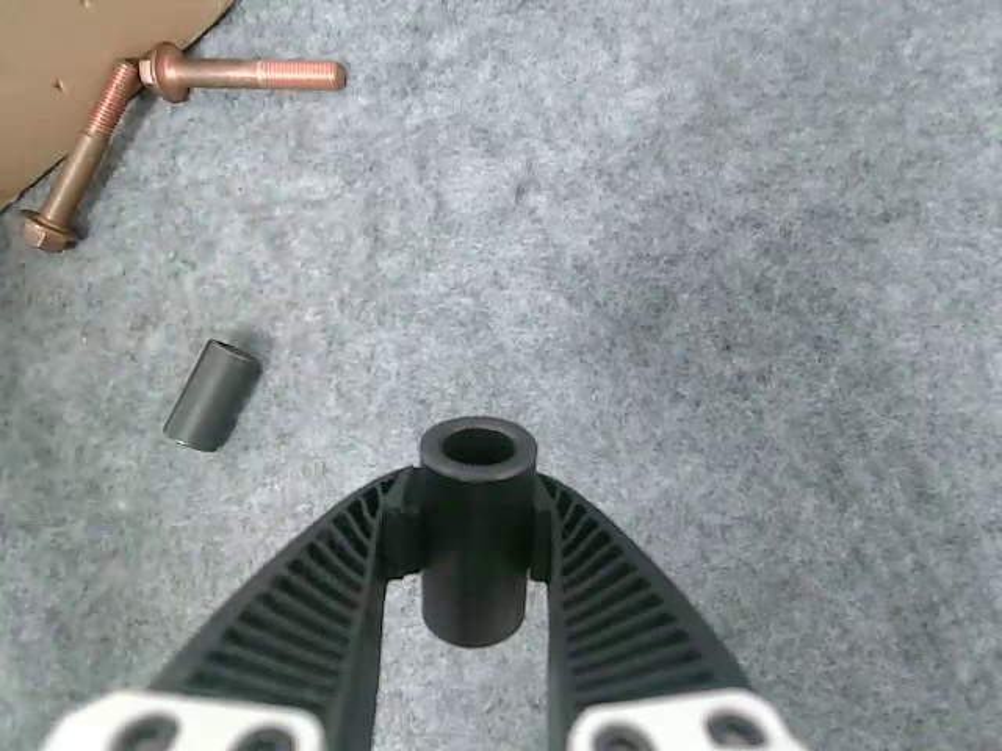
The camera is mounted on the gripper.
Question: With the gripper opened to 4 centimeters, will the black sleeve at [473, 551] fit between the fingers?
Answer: yes

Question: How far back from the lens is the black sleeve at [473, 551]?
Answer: ~11.9 centimeters

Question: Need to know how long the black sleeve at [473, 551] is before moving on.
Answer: ~4.2 centimeters

